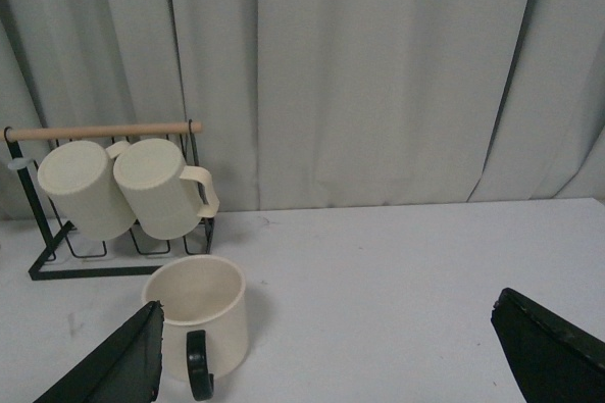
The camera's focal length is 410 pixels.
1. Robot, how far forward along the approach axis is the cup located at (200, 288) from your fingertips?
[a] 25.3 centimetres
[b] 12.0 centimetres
a
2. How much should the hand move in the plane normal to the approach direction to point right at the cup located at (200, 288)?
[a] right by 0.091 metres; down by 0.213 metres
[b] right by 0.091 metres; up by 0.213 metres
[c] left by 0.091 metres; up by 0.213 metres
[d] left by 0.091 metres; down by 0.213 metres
d
